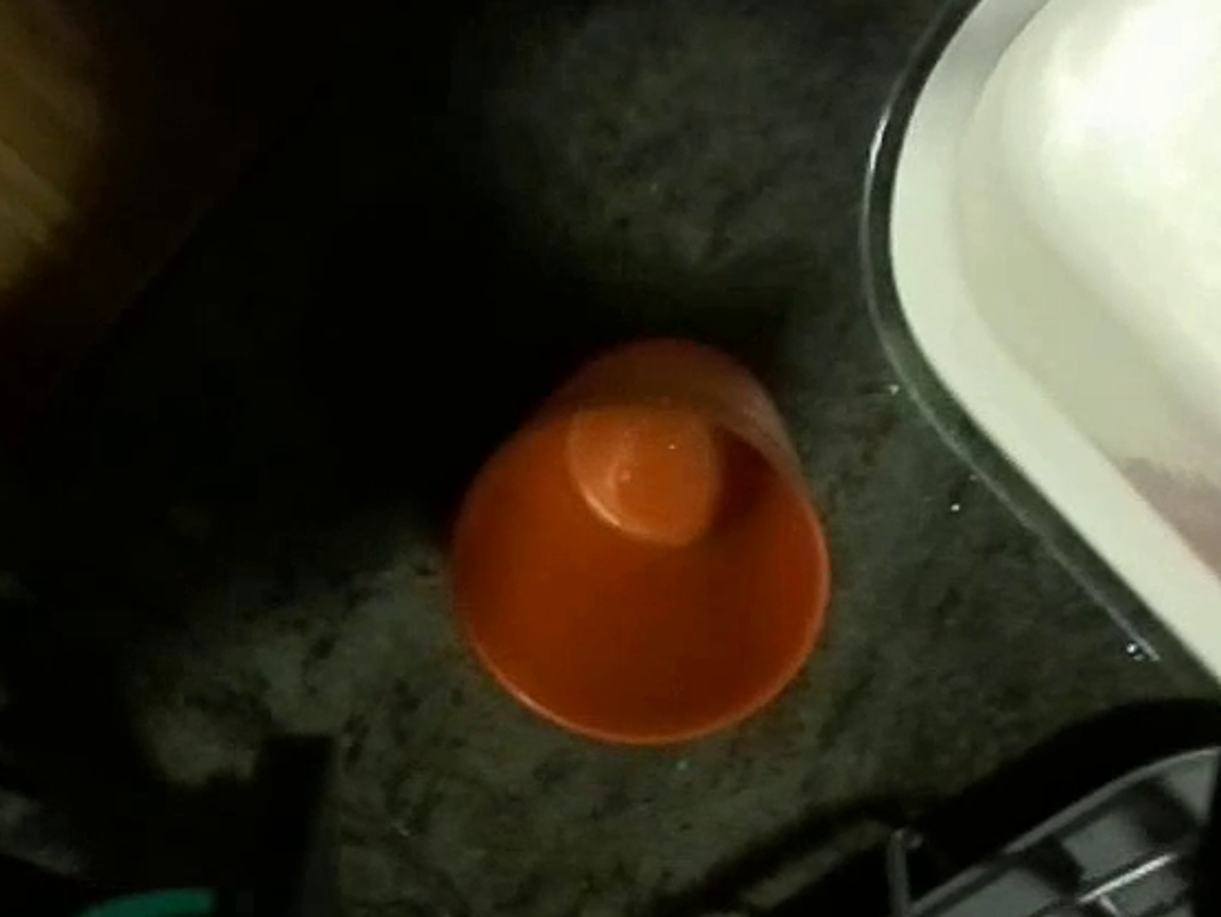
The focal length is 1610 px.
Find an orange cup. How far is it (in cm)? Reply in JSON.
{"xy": [635, 572], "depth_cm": 38.6}
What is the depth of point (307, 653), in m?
0.45
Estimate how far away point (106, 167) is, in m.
1.34
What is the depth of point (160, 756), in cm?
47.0
